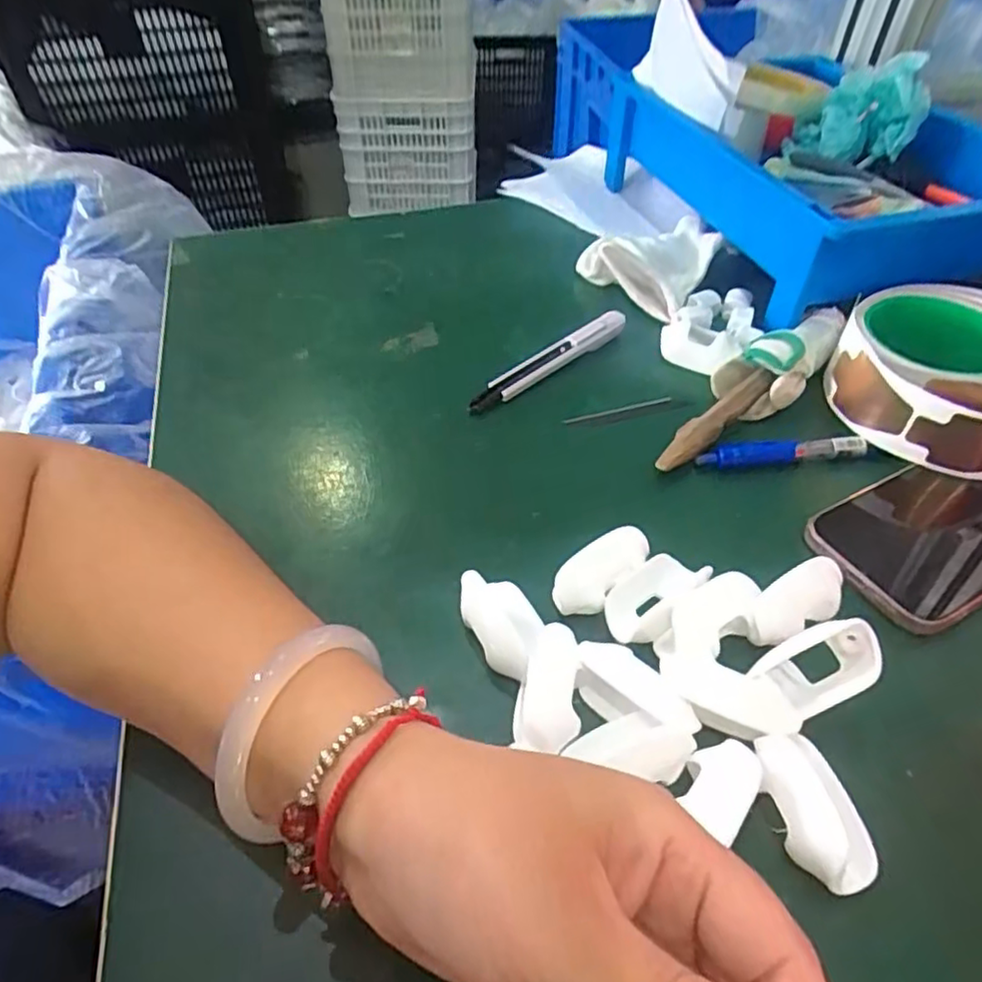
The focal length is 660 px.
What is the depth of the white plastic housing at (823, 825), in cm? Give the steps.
Edge pixels: (774, 734), (854, 894)
Actual size ~ 6.2 cm
Size in pixels = sqrt((854 - 774)**2 + (894 - 734)**2) = 179 px
Depth = focal length * actual size / size in pixels = 660 * 6.2 / 179 = 22.9 cm
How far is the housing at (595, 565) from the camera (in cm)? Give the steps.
Edge pixels: (636, 527), (560, 613)
Actual size ~ 5.1 cm
Size in pixels = sqrt((636 - 560)**2 + (613 - 527)**2) = 115 px
Depth = focal length * actual size / size in pixels = 660 * 5.1 / 115 = 29.3 cm
